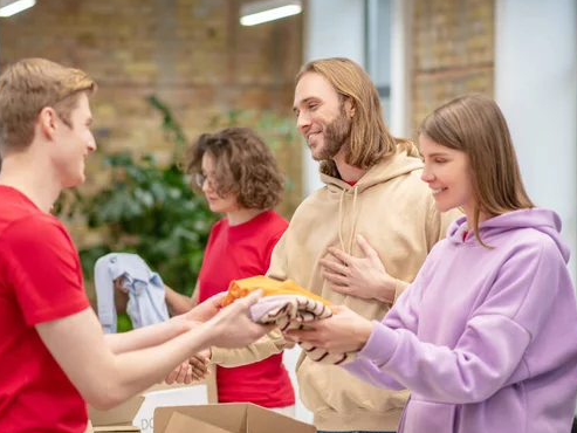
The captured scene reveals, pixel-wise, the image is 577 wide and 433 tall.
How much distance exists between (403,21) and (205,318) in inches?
179

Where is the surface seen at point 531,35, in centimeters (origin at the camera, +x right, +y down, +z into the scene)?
(131, -97, 509)

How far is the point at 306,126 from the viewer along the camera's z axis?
2.51 metres

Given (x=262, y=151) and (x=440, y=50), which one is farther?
(x=440, y=50)

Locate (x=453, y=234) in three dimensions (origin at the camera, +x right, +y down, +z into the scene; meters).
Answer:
(0.36, 0.04, 2.04)

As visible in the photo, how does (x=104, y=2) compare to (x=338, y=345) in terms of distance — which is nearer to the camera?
(x=338, y=345)

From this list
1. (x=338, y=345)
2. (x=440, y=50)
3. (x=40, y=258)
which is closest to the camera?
(x=40, y=258)

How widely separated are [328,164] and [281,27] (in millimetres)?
5408

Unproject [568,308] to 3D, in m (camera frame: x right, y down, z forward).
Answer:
(0.55, 0.18, 1.85)

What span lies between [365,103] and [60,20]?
5.18 meters

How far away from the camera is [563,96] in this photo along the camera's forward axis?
5146 mm

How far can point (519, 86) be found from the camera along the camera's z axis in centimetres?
507

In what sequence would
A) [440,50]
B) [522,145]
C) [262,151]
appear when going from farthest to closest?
1. [440,50]
2. [522,145]
3. [262,151]

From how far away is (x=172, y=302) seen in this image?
158 inches

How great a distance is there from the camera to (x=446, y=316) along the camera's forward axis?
1892 mm

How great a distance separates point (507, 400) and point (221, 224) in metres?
2.05

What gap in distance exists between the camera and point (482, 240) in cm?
192

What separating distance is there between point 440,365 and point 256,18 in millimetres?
5029

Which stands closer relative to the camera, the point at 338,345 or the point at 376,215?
the point at 338,345

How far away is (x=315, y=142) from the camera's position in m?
2.50

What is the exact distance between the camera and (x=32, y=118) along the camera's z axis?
1.62 metres

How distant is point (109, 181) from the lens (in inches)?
284

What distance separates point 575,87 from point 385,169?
305cm
